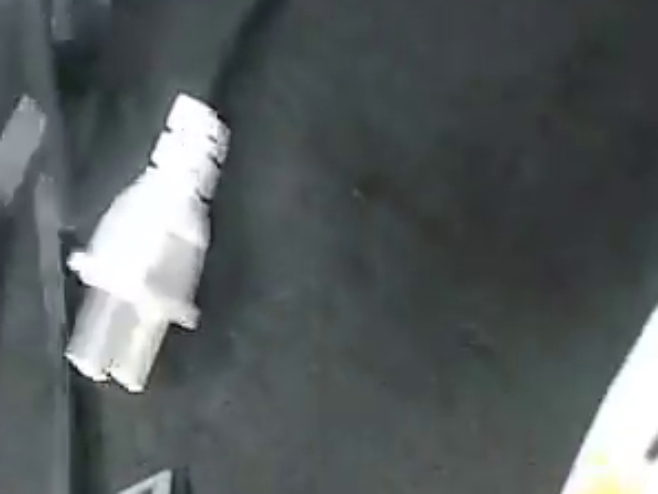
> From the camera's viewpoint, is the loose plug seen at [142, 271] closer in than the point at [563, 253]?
no
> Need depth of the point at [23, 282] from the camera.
~258 mm
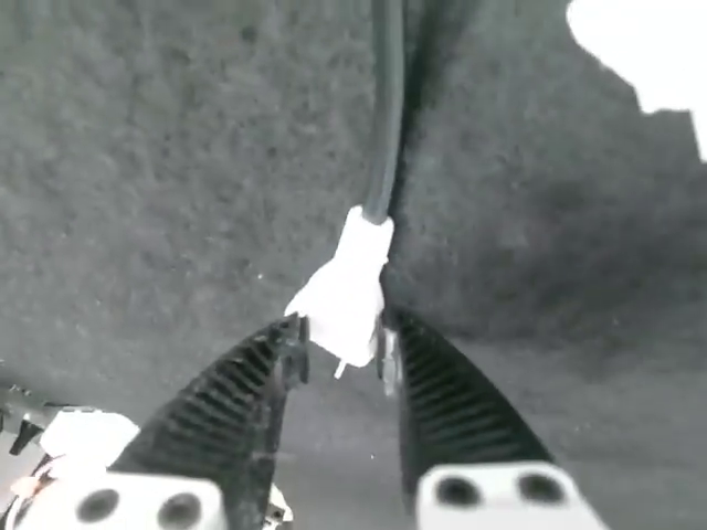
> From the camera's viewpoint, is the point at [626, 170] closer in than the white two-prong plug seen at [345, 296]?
yes
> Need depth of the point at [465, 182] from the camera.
~90 mm
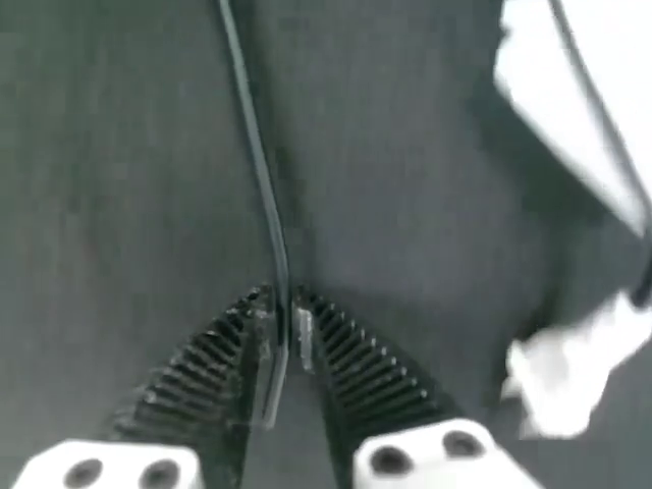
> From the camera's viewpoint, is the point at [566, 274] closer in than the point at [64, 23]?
no
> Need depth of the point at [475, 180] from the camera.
~126 mm
